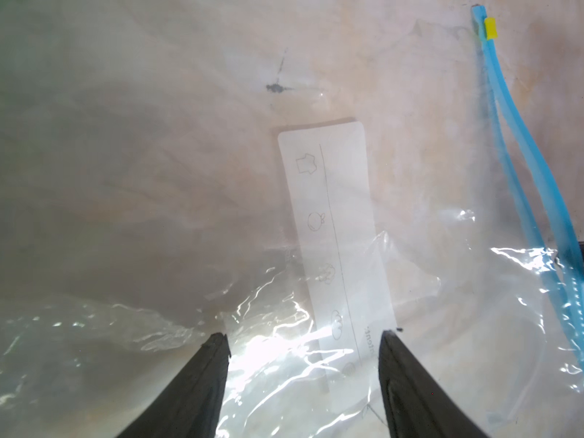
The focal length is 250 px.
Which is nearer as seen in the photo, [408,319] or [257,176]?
[257,176]

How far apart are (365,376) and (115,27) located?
0.198 meters

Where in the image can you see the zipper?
(527,144)

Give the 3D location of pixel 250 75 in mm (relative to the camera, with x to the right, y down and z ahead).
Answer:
(-18, -61, 108)

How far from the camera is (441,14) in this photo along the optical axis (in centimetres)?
15.7

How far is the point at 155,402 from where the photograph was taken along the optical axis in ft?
0.212

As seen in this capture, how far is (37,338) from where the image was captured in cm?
8.7

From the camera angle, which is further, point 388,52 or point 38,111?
point 388,52

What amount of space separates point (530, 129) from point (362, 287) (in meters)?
0.228

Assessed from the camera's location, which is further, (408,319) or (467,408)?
(467,408)

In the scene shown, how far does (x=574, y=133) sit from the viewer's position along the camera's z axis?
0.264 metres

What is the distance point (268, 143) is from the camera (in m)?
0.114

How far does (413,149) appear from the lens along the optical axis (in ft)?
0.507

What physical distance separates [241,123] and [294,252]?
0.062m

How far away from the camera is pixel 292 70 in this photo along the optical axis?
0.116 meters

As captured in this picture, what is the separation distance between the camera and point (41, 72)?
8.1 cm

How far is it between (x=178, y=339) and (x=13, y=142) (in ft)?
0.277

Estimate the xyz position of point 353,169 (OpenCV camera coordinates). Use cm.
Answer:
(3.5, -2.7, 13.6)
